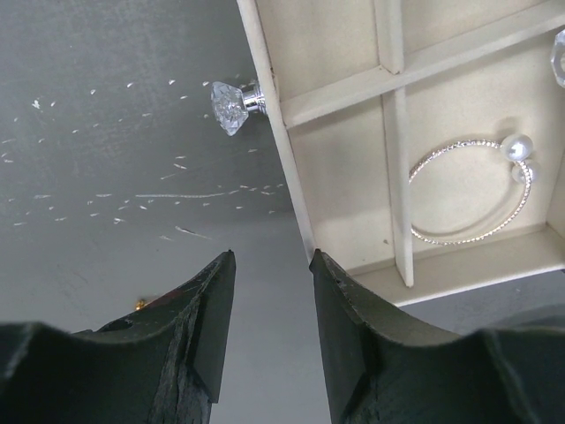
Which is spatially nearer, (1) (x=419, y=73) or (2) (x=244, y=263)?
(1) (x=419, y=73)

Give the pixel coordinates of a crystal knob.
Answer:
(231, 106)

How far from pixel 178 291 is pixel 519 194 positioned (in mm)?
167

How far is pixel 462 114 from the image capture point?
144 mm

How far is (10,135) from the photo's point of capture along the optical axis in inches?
5.26

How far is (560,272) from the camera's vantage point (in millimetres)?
219

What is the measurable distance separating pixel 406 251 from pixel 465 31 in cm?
9.4

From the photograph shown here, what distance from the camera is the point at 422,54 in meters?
0.122

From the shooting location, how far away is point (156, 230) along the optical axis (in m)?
0.165

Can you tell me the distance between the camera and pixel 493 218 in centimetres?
17.6

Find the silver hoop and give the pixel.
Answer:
(468, 190)

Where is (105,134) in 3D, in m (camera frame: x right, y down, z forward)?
(-0.071, -0.032, 0.138)

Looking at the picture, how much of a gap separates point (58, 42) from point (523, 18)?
0.162 meters

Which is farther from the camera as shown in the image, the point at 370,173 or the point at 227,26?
the point at 370,173

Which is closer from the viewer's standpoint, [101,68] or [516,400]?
[516,400]

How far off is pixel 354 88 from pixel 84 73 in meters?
0.098

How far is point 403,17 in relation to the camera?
0.123m

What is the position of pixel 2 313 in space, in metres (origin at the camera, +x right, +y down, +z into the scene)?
(-0.149, 0.052, 0.182)

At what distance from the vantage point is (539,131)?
0.153 metres
